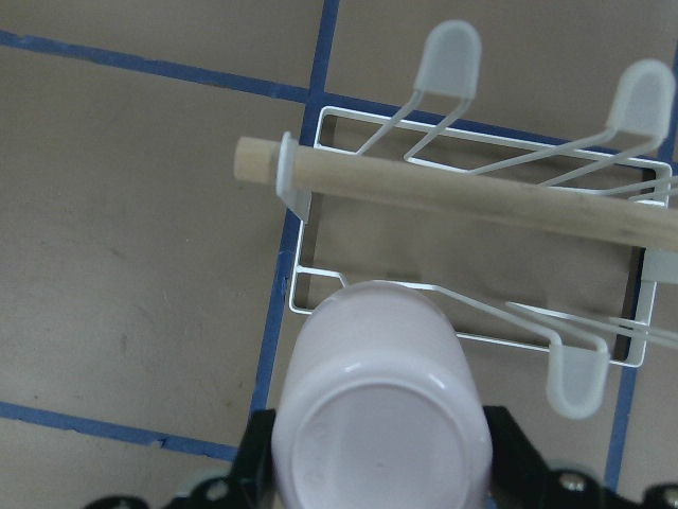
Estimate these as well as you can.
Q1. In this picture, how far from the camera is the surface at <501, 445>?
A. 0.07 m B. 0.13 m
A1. B

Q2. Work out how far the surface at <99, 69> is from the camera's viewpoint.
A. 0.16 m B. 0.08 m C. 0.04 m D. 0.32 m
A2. D

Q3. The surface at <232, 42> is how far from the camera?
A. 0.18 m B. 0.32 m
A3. B

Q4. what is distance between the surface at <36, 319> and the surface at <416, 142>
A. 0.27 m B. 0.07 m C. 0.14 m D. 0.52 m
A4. A

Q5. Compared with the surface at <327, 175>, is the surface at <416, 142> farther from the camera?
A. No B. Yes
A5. B

